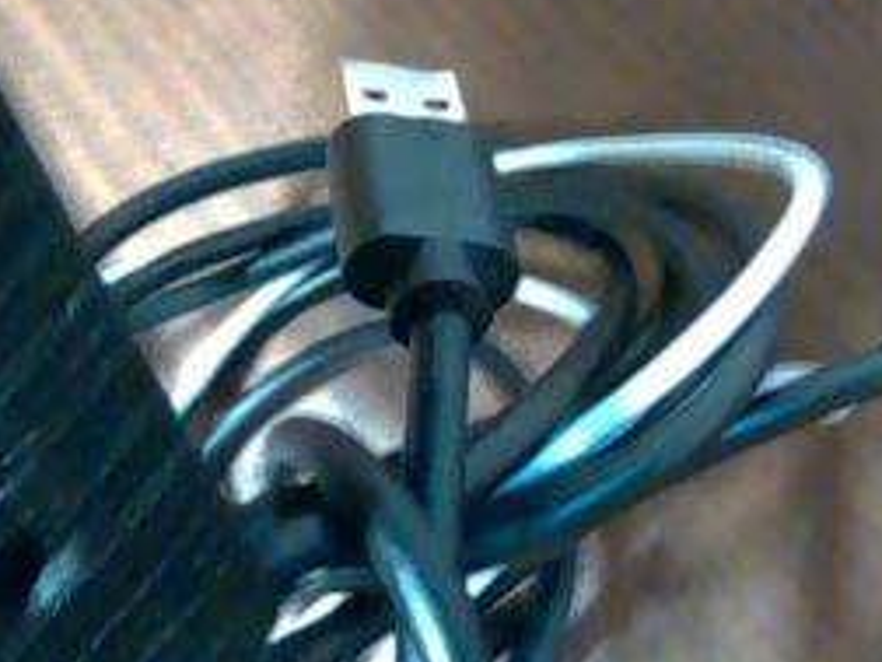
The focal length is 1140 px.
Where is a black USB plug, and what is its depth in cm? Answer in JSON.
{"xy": [421, 222], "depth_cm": 11.5}
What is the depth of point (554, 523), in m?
0.116
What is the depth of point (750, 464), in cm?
15.9
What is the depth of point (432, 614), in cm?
9.1
